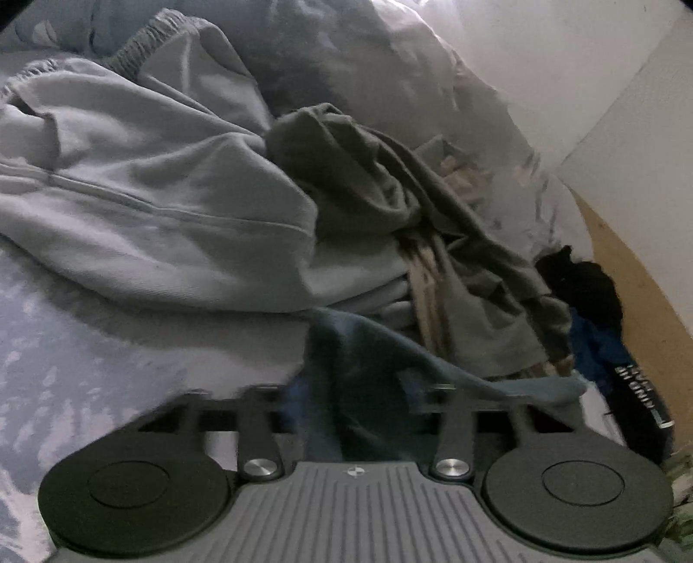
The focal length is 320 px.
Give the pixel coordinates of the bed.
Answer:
[52, 368]

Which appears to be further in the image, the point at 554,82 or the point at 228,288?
the point at 554,82

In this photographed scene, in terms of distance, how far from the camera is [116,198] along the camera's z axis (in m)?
0.135

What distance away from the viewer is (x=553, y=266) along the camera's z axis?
0.817m

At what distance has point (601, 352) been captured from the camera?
75.1 cm

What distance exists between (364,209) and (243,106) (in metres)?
0.210

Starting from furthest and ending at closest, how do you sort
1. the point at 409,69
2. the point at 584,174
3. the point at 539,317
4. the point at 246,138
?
the point at 584,174
the point at 409,69
the point at 539,317
the point at 246,138

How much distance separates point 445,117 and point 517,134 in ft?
1.041

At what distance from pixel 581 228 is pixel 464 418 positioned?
1.157 m

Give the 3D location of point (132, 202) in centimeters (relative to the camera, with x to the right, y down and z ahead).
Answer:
(-12.6, -5.2, 14.1)

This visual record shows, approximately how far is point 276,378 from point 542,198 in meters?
0.932

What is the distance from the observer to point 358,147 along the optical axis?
21.2 centimetres

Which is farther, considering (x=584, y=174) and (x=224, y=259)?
(x=584, y=174)

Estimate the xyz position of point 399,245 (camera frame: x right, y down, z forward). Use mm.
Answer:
(35, -44, 277)

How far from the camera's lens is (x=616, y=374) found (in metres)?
0.703

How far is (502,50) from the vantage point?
0.890 metres

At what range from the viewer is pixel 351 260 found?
0.748 feet

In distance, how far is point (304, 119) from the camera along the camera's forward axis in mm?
203

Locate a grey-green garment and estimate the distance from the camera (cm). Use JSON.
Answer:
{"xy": [390, 195], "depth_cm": 25.0}
